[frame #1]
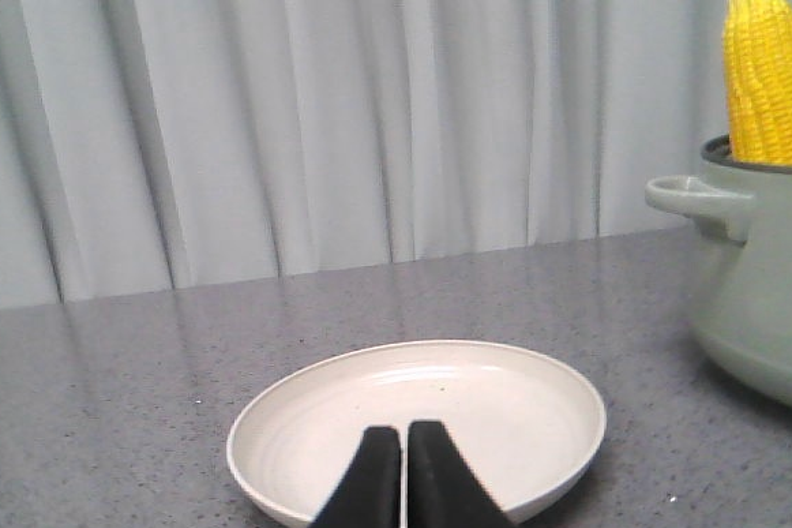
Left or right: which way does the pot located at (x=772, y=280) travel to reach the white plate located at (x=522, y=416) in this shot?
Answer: Left
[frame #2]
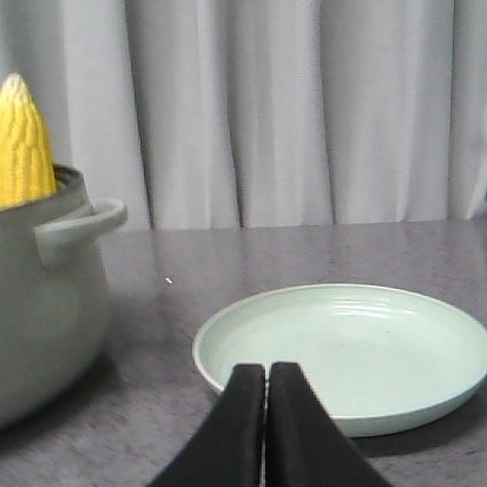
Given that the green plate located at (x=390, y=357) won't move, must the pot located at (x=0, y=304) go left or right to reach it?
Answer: Right
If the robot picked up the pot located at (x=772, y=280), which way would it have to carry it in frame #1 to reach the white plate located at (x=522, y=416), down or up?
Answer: Down
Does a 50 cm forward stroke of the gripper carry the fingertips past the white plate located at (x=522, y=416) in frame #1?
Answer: Yes
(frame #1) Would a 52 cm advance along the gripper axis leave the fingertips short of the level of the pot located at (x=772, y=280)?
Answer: No
